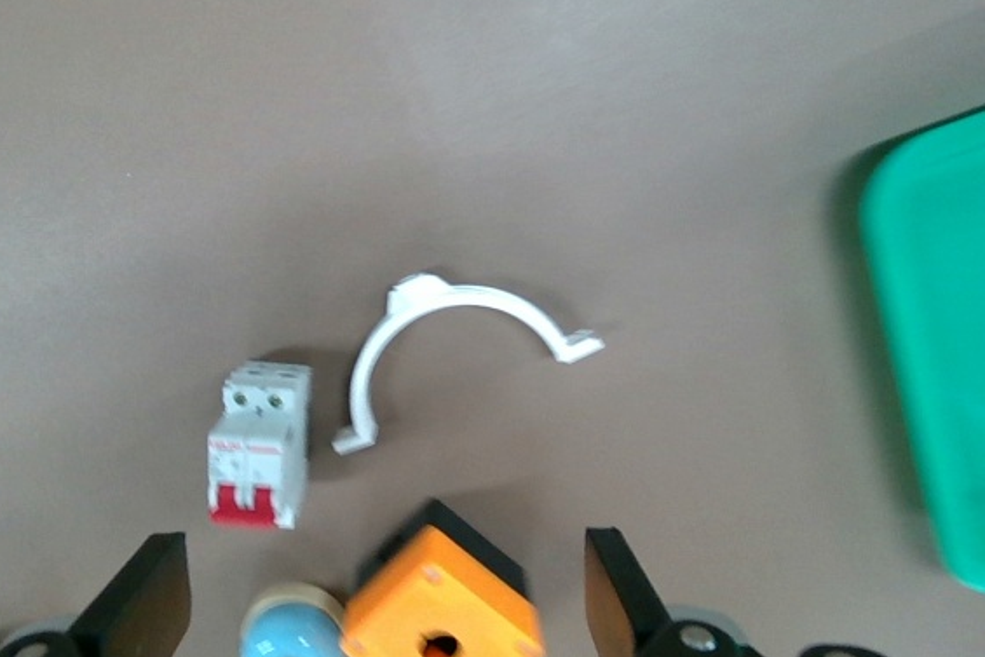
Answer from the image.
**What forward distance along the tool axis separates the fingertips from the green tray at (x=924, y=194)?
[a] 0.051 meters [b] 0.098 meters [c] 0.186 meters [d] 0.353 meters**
[c] 0.186 meters

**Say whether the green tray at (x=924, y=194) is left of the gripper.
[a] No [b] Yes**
[a] No

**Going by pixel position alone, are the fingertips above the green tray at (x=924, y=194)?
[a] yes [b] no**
[b] no

